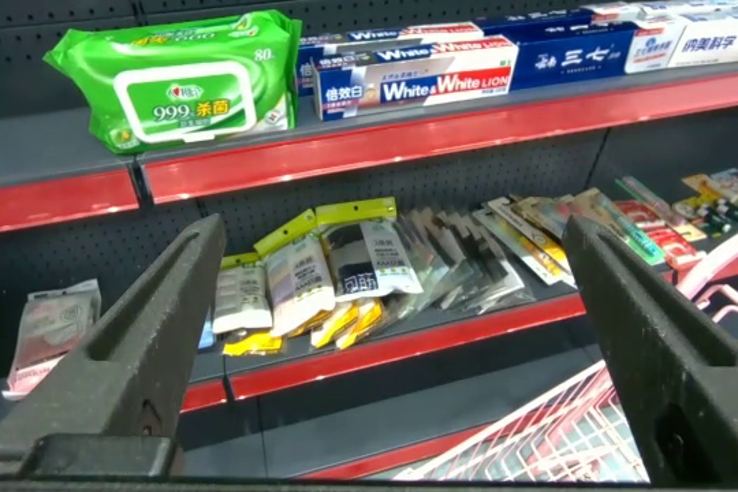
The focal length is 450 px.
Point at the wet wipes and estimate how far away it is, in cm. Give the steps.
Location: (174, 75)
Edge pixels: (82, 94), (294, 72)
Size in the image = √((294 - 82)² + (94 - 72)²) = 213 px
Real size ≈ 18.6 cm
Depth = focal length · real size / size in the image = 450 · 18.6 / 213 = 39.3 cm
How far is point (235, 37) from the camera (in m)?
0.40
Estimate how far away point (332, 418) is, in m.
1.03
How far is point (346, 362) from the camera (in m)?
0.74
